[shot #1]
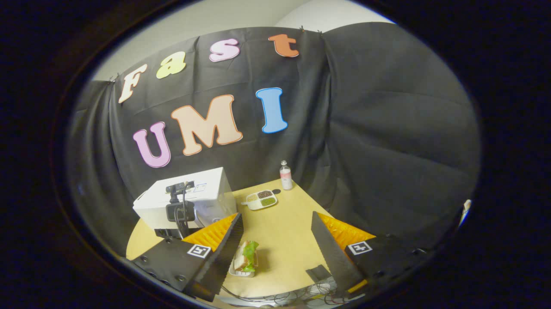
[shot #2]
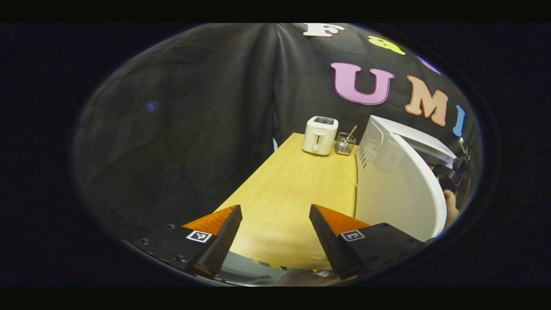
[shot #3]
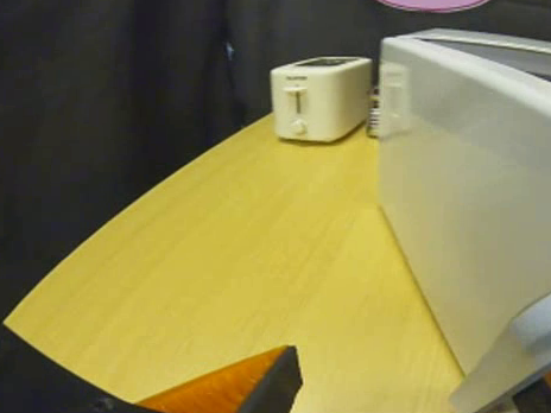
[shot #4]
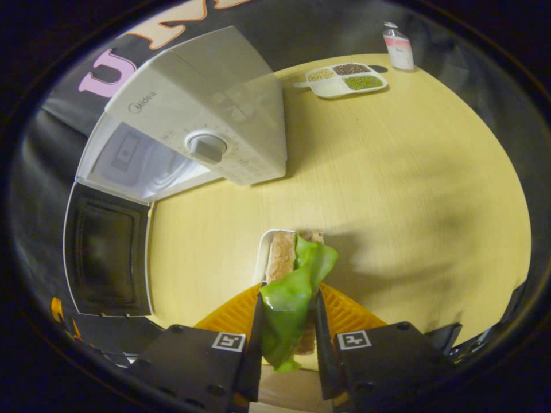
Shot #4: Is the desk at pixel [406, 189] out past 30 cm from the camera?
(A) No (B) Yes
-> A
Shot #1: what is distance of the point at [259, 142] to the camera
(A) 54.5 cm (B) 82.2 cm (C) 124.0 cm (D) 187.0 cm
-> B
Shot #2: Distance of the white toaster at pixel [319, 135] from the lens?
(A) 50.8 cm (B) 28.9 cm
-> A
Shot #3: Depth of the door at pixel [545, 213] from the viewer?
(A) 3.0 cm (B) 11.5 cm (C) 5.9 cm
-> B
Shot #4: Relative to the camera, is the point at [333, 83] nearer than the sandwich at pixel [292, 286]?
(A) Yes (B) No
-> B
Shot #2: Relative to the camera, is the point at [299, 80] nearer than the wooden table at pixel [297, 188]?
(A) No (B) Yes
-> A
